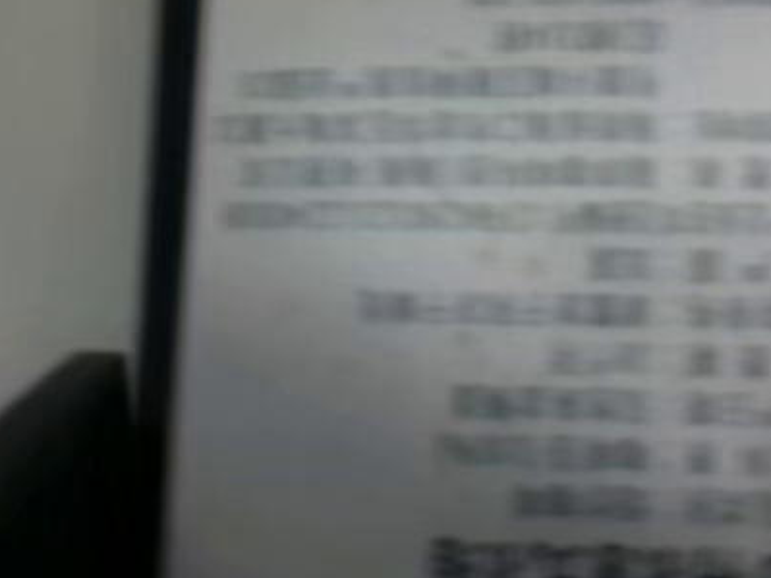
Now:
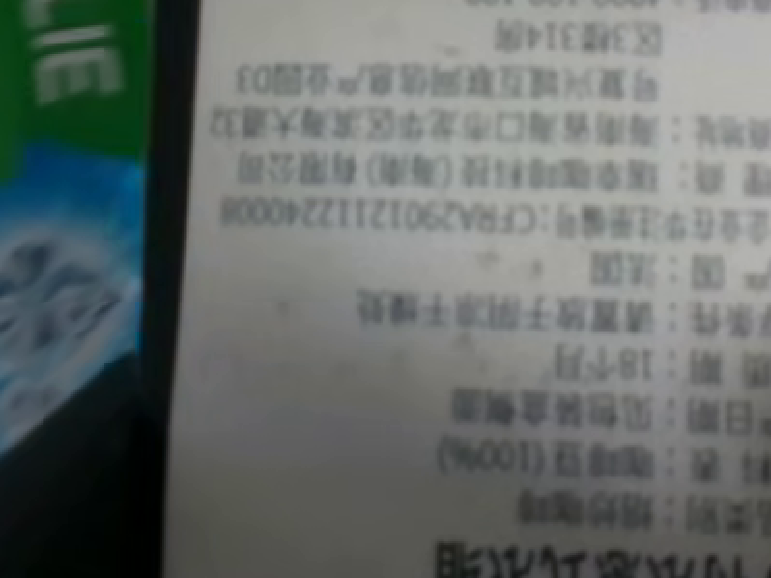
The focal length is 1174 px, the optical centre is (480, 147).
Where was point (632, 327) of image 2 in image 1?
moved
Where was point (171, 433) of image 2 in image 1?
moved
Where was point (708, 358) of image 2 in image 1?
moved
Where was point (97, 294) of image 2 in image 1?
out of view
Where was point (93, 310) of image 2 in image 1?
out of view
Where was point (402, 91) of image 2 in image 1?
moved
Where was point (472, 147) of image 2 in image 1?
moved
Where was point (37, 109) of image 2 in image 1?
out of view
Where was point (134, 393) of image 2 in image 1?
on the gripper
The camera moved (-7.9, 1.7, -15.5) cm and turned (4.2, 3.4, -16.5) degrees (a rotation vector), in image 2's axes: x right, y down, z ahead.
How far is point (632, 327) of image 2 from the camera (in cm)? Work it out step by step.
Same point in image 1: it moved, so can't triangulate
Depth ≈ 10.1 cm
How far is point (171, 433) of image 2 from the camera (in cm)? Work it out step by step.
Same point in image 1: it moved, so can't triangulate
Depth ≈ 10.4 cm
